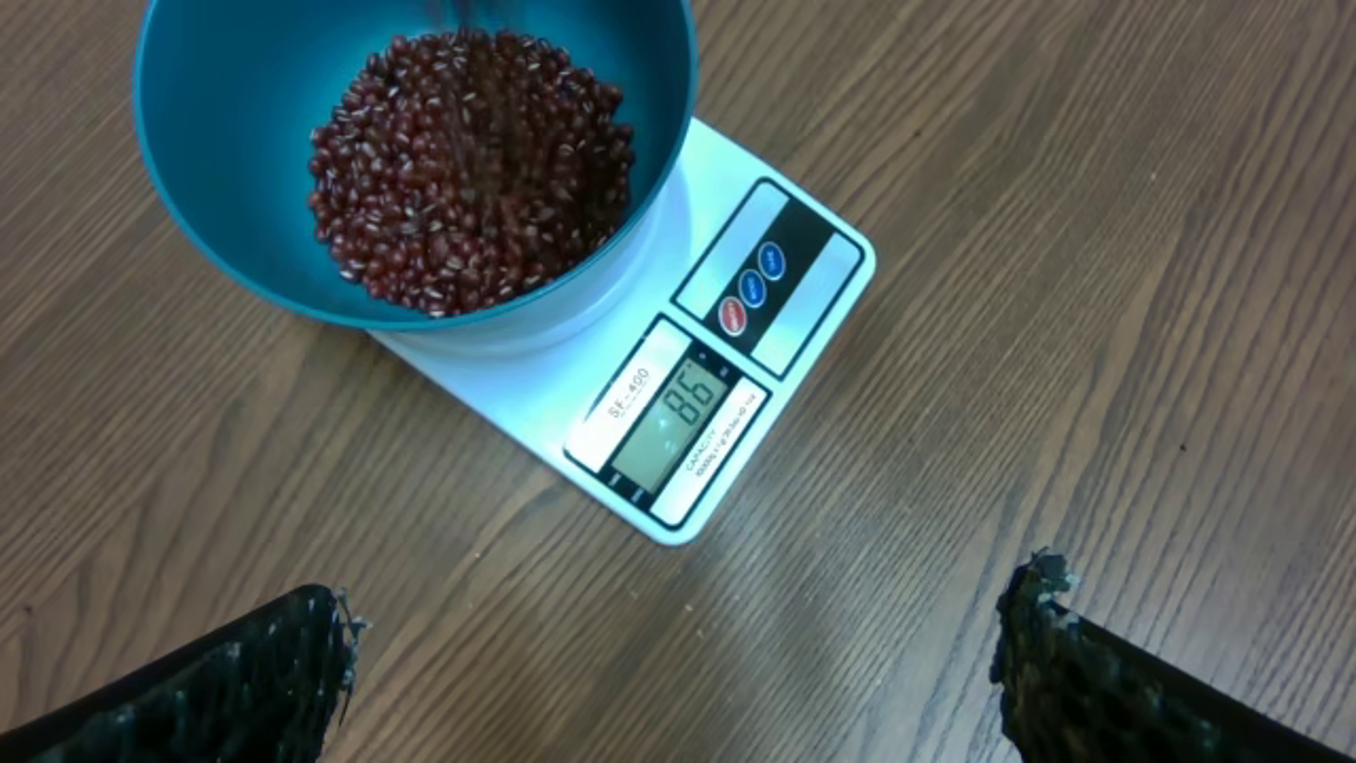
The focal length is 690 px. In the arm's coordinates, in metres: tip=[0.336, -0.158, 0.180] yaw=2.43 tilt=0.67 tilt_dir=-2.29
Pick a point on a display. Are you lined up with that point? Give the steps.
Display: pixel (689, 395)
Going straight down, the gripper lands at: (675, 563)
Error right in the picture ≈ 0.004 m
Error up in the picture ≈ 0.066 m
Picture right, in the arm's axes = (cos(yaw), sin(yaw)) = (cos(2.43), sin(2.43)) = (-0.757, 0.653)
Picture up, in the arm's axes = (-sin(yaw), cos(yaw)) = (-0.653, -0.757)
Move = error right * picture right + error up * picture up = 0.004 * (-0.757, 0.653) + 0.066 * (-0.653, -0.757) = (-0.046, -0.047) m
New position = tip + move = (0.336, -0.158) + (-0.046, -0.047) = (0.290, -0.205) m
Length of the move = sqrt((-0.046)^2 + (-0.047)^2) = 0.066 m
Lined up (within 0.02 m)? 0.066 >= 0.02, so no
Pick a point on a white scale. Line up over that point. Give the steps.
White scale: pixel (638, 374)
Going straight down, the gripper lands at: (675, 563)
Error right in the picture ≈ -0.015 m
Error up in the picture ≈ 0.073 m
Picture right, in the arm's axes = (cos(yaw), sin(yaw)) = (cos(2.43), sin(2.43)) = (-0.757, 0.653)
Picture up, in the arm's axes = (-sin(yaw), cos(yaw)) = (-0.653, -0.757)
Move = error right * picture right + error up * picture up = -0.015 * (-0.757, 0.653) + 0.073 * (-0.653, -0.757) = (-0.036, -0.065) m
New position = tip + move = (0.336, -0.158) + (-0.036, -0.065) = (0.300, -0.223) m
Length of the move = sqrt((-0.036)^2 + (-0.065)^2) = 0.074 m
Lined up to begin with (within 0.02 m)? 0.074 >= 0.02, so no
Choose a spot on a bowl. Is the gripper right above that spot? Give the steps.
Bowl: pixel (246, 62)
Going straight down, the gripper lands at: (675, 563)
Error right in the picture ≈ -0.149 m
Error up in the picture ≈ 0.166 m
Picture right, in the arm's axes = (cos(yaw), sin(yaw)) = (cos(2.43), sin(2.43)) = (-0.757, 0.653)
Picture up, in the arm's axes = (-sin(yaw), cos(yaw)) = (-0.653, -0.757)
Move = error right * picture right + error up * picture up = -0.149 * (-0.757, 0.653) + 0.166 * (-0.653, -0.757) = (0.004, -0.223) m
New position = tip + move = (0.336, -0.158) + (0.004, -0.223) = (0.340, -0.381) m
Length of the move = sqrt(0.004^2 + (-0.223)^2) = 0.223 m
Lined up (within 0.02 m)? 0.223 >= 0.02, so no
